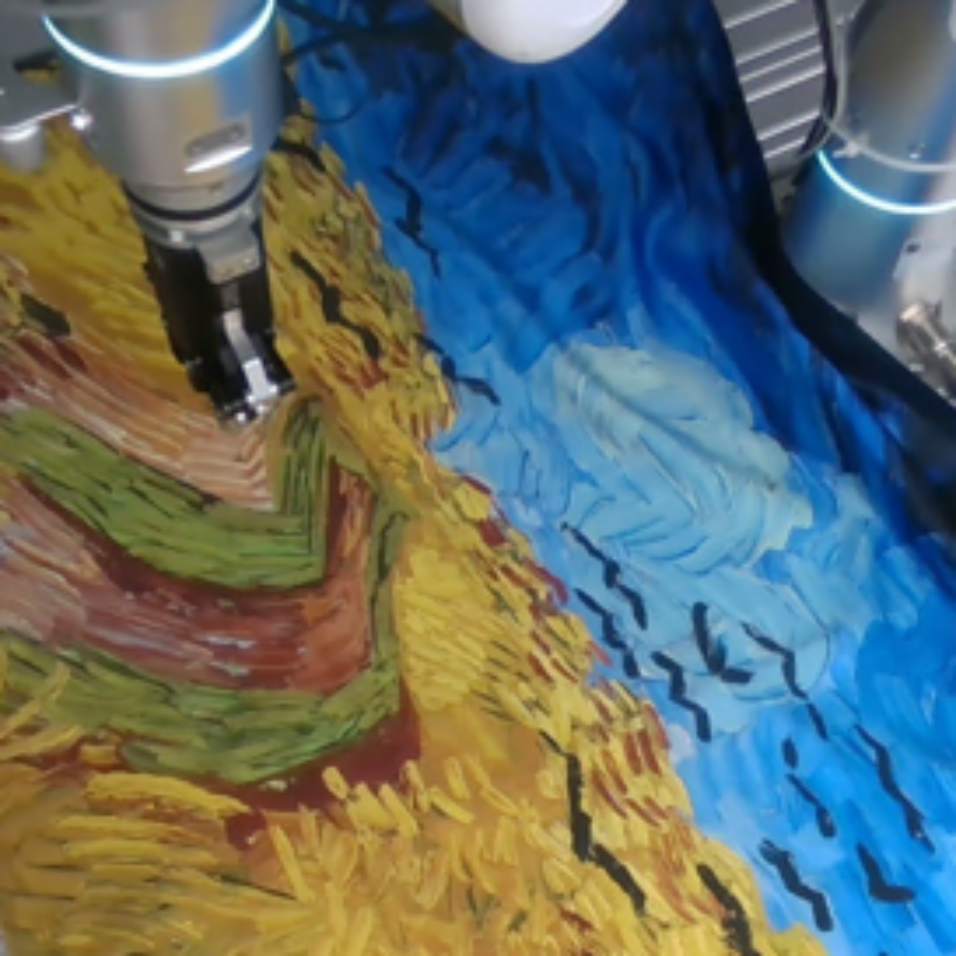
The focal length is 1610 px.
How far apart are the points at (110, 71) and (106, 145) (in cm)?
4.2
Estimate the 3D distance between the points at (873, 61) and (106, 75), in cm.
51.7
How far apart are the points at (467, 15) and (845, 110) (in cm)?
47.6
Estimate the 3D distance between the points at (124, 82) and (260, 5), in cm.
6.8
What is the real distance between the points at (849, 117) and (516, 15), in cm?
47.6
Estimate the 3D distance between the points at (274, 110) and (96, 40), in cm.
10.2
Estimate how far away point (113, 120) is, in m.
0.710
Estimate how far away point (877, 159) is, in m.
1.050
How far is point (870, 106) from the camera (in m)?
1.023
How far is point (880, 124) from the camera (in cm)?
102.7
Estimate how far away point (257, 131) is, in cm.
74.0
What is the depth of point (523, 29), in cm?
63.9
